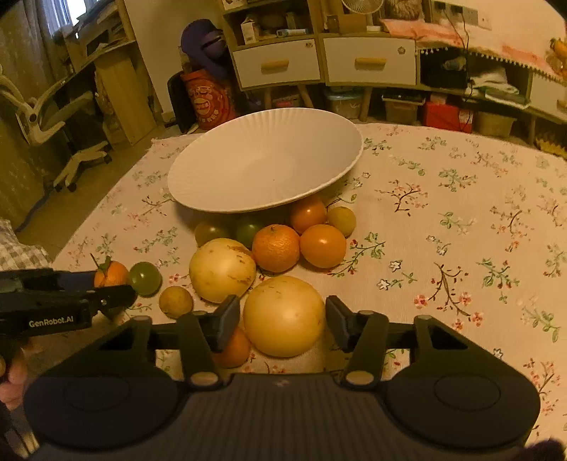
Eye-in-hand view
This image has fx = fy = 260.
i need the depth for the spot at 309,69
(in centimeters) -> 92.0 centimeters
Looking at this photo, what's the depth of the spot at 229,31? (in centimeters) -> 87.3 centimeters
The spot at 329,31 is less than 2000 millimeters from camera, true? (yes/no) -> yes
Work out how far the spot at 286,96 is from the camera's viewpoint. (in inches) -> 43.0 inches
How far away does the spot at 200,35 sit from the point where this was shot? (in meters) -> 0.921 meters
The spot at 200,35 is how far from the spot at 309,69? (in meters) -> 0.561 meters
